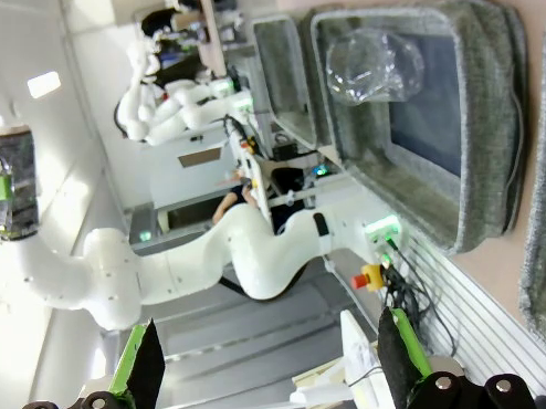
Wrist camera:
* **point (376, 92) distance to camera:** 0.45 metres
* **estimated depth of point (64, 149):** 4.21 metres
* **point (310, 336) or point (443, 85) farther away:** Point (310, 336)
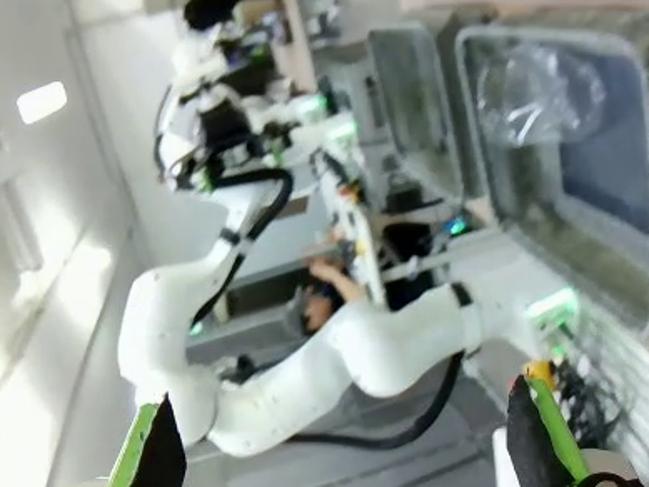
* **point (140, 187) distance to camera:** 6.29 metres
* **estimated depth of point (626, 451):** 0.89 metres
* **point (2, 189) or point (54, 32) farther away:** Point (54, 32)
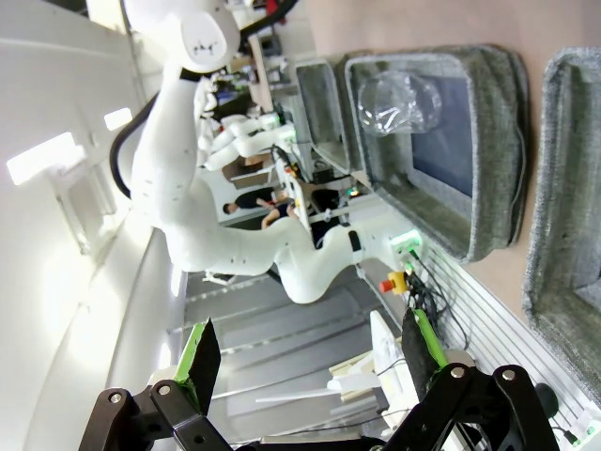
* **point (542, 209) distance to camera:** 0.21 metres
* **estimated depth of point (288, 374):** 3.65 metres
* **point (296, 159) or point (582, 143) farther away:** Point (296, 159)
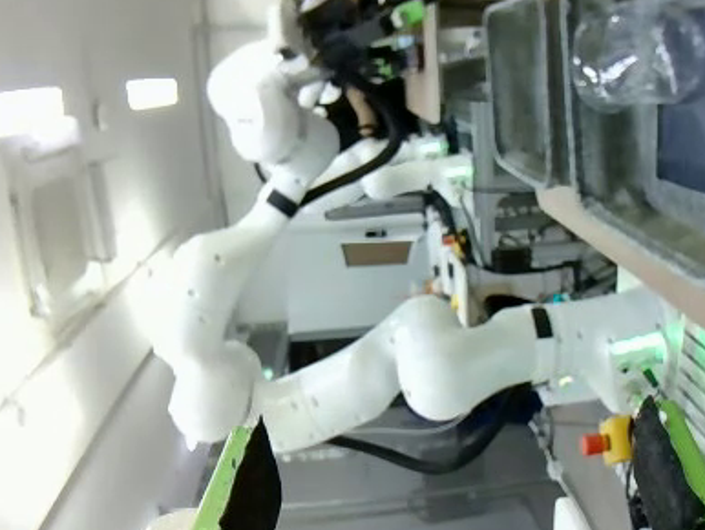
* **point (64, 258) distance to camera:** 3.08 metres
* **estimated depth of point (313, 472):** 4.71 metres
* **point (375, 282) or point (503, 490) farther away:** Point (375, 282)
